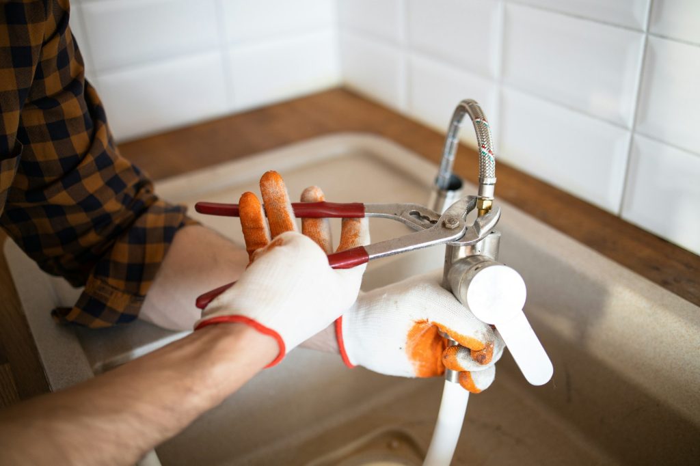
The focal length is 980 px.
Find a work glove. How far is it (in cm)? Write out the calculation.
Position in the image: (286, 273)
Opposite edges: (278, 361), (281, 177)
Span in pixels = √((281 - 278)² + (361 - 177)²) = 184 px
Actual span ≈ 13.4 cm
Depth = focal length × actual span / span in pixels = 980 × 13.4 / 184 = 71.4 cm
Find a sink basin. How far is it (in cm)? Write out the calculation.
Position in the image: (397, 417)
Opposite edges: (20, 295), (696, 374)
Span in pixels = √((696 - 20)² + (374 - 295)²) = 681 px
Actual span ≈ 66.5 cm
Depth = focal length × actual span / span in pixels = 980 × 66.5 / 681 = 95.7 cm
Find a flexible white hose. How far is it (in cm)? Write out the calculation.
Position in the image: (447, 426)
Opposite edges: (437, 465), (459, 384)
Span in pixels = √((459 - 437)² + (465 - 384)²) = 84 px
Actual span ≈ 7.2 cm
Depth = focal length × actual span / span in pixels = 980 × 7.2 / 84 = 84.0 cm
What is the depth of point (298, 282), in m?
0.701
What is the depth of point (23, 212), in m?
0.881
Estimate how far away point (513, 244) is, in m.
0.994
